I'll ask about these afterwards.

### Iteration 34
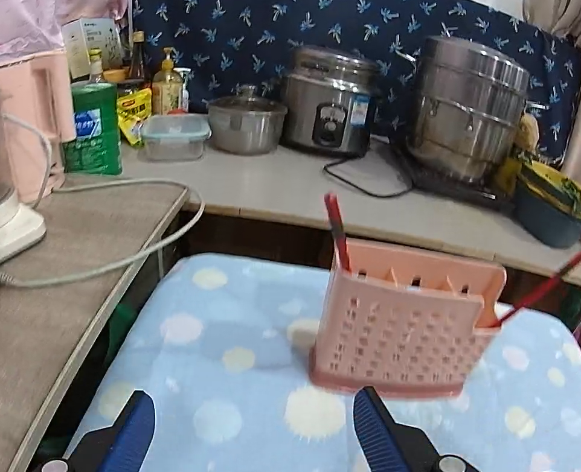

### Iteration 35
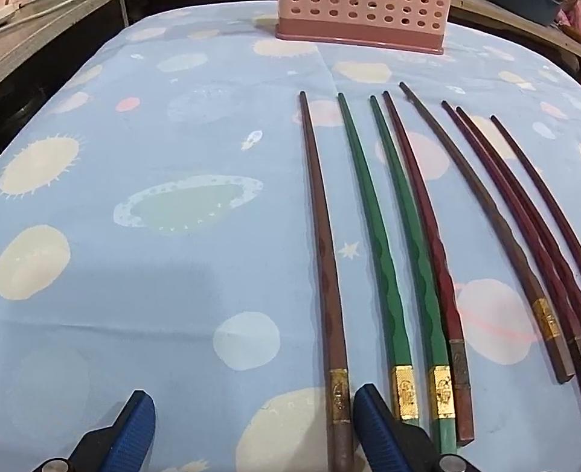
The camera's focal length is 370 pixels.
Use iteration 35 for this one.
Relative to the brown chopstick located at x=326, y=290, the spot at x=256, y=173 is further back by 1.9 in.
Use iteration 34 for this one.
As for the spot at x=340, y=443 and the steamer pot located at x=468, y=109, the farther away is the steamer pot located at x=468, y=109.

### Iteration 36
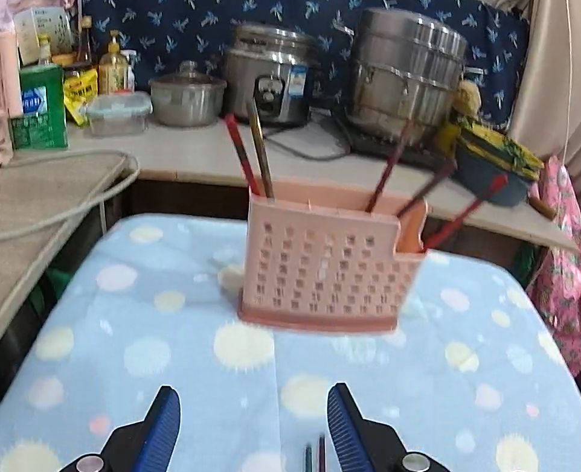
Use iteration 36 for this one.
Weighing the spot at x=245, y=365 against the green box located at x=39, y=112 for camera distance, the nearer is the spot at x=245, y=365.
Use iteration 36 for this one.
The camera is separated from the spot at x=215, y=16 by 38.6 in.
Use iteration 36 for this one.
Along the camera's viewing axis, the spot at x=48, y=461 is 8.2 in out.
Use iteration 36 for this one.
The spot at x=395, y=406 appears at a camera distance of 12.7 in.
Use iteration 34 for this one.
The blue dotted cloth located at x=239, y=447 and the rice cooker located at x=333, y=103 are 28.9 in apart.
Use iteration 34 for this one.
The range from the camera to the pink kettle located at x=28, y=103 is 17.2 in.
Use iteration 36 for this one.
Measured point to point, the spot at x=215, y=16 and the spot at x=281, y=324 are 39.2 in apart.
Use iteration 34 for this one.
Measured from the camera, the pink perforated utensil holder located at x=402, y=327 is 12.4 in away.
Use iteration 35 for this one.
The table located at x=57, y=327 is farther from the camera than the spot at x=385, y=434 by 1.8 in.
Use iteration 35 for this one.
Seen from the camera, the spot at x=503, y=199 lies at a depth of 7.7 in.
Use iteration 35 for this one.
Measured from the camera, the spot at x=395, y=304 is 5.6 in away.
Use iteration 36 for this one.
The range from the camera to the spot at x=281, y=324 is 15.4 in.
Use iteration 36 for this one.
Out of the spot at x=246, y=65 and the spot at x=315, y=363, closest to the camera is the spot at x=315, y=363.
